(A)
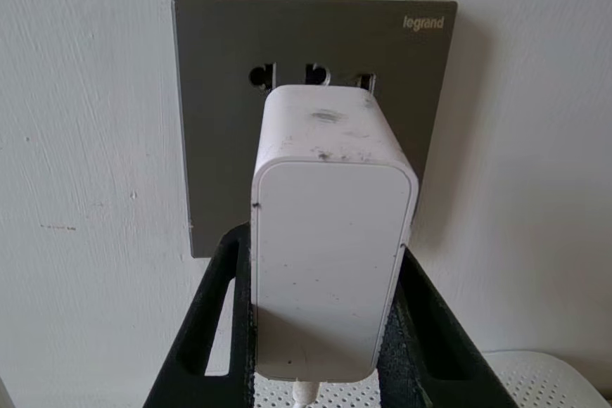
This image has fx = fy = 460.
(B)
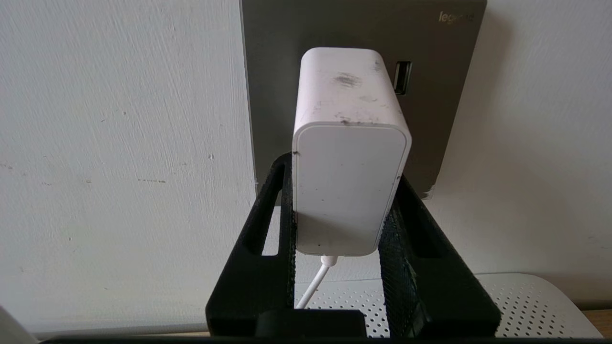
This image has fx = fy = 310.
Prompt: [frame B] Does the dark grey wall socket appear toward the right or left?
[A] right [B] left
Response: A

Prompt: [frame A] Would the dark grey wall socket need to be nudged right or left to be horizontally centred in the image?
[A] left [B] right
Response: B

